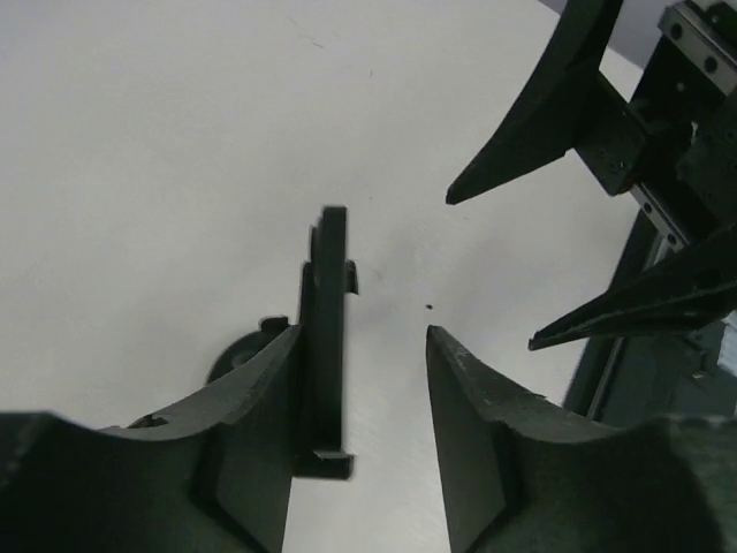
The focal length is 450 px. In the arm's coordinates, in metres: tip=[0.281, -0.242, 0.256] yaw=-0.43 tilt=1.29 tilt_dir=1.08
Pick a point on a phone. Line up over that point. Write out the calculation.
Phone: pixel (332, 347)
Where the gripper would land: (311, 416)
Offset right in the picture ≈ -0.012 m (measured parallel to the ground, though from here the point appears right of the landing spot)
Offset up in the picture ≈ -0.009 m (measured parallel to the ground, though from here the point appears above the landing spot)
Picture right, in the arm's axes = (cos(yaw), sin(yaw)) = (cos(-0.43), sin(-0.43)) = (0.909, -0.417)
Picture up, in the arm's axes = (-sin(yaw), cos(yaw)) = (0.417, 0.909)
Move = offset right × picture right + offset up × picture up = -0.012 × (0.909, -0.417) + (-0.009) × (0.417, 0.909) = (-0.015, -0.003) m
Target = tip + move = (0.281, -0.242) + (-0.015, -0.003) = (0.266, -0.245) m
Length of the move = √((-0.015)² + (-0.003)²) = 0.015 m
Lined up before the move (within 0.02 m)? 0.015 < 0.02, so yes
